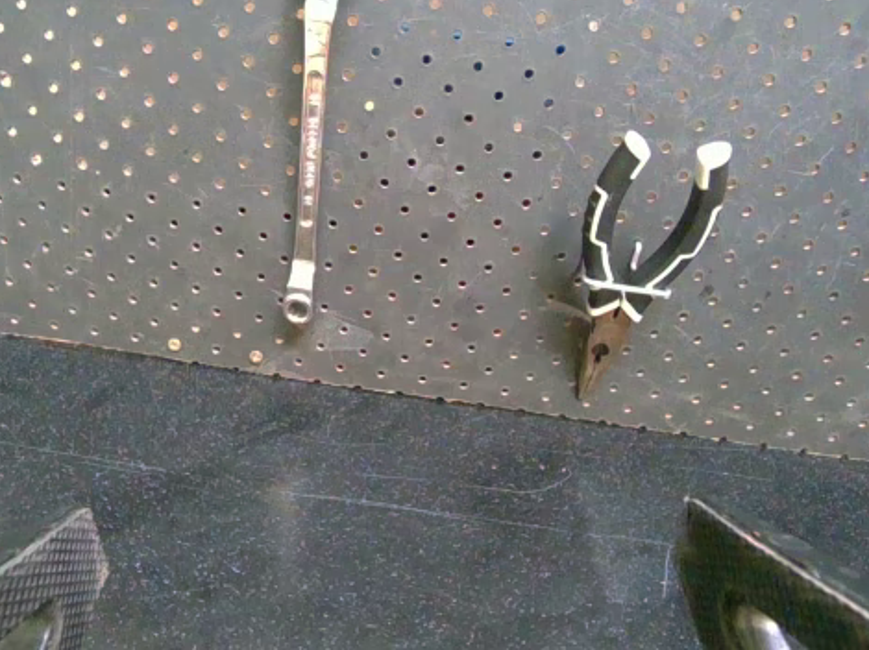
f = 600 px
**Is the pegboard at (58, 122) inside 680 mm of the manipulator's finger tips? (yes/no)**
yes

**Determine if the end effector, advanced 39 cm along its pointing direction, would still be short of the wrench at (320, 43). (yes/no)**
no

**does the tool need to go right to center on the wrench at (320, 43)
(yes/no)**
no

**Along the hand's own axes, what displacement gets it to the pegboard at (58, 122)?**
left: 189 mm, then up: 25 mm, then forward: 255 mm

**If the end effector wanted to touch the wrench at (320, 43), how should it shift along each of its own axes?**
left: 42 mm, then up: 65 mm, then forward: 245 mm

